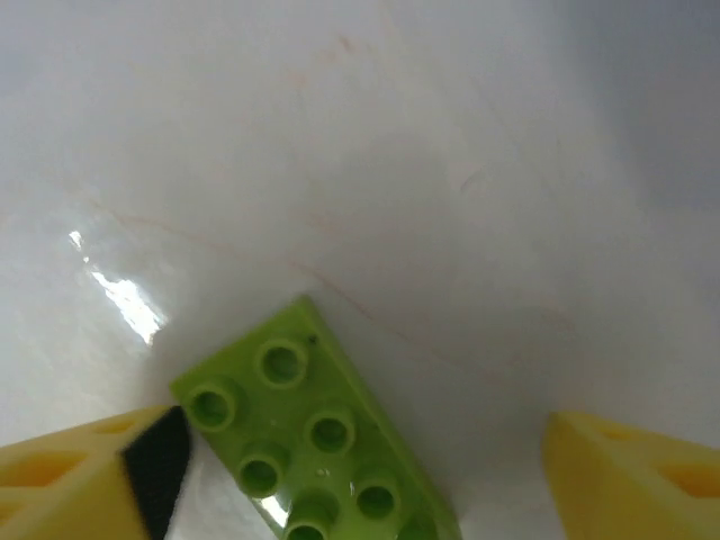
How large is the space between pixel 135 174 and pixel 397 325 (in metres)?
0.061

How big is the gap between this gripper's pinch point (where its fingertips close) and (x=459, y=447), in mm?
21

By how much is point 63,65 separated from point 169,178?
0.096ft

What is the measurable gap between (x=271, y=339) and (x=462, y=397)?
4.2 centimetres

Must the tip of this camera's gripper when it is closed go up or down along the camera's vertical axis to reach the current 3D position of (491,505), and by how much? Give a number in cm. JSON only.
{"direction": "down", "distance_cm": 1.9}

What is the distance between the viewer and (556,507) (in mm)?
97

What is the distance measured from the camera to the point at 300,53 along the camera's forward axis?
84 millimetres

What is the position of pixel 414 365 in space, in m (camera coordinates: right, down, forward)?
(0.012, 0.020, 0.093)

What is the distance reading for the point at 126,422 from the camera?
81mm

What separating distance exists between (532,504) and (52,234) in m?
0.118

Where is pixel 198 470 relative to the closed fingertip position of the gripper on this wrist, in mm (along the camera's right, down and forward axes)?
(-37, 11, 4)

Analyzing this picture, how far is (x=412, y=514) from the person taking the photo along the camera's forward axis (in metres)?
0.091

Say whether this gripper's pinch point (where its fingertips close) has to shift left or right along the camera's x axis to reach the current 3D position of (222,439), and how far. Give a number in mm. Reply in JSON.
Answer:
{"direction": "left", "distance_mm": 29}

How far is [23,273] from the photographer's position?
0.092 meters

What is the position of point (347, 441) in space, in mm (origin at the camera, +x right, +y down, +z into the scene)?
(-2, 33, 86)

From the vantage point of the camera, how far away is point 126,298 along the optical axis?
0.303ft

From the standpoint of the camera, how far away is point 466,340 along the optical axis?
0.092m

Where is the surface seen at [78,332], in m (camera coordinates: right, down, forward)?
(-0.060, 0.013, 0.094)

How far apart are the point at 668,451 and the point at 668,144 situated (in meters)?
0.057

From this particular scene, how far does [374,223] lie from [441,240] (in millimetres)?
14

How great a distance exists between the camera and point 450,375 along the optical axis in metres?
0.093

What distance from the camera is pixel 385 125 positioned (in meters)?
0.086
